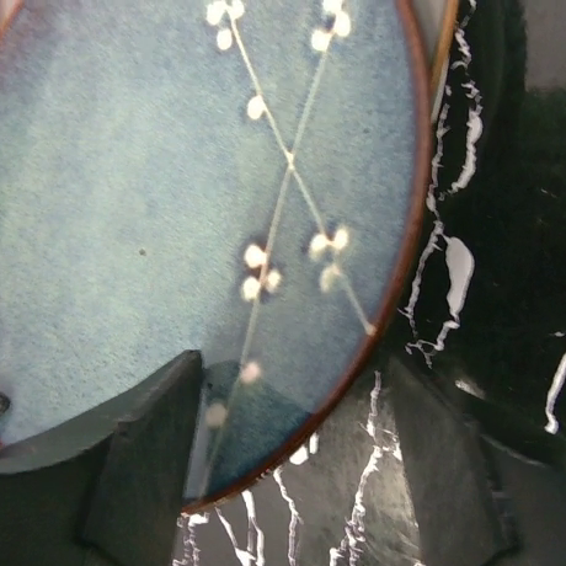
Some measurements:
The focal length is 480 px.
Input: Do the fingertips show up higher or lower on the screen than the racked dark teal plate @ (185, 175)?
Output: lower
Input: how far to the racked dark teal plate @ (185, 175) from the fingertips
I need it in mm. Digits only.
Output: 73
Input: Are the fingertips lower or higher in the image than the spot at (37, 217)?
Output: lower
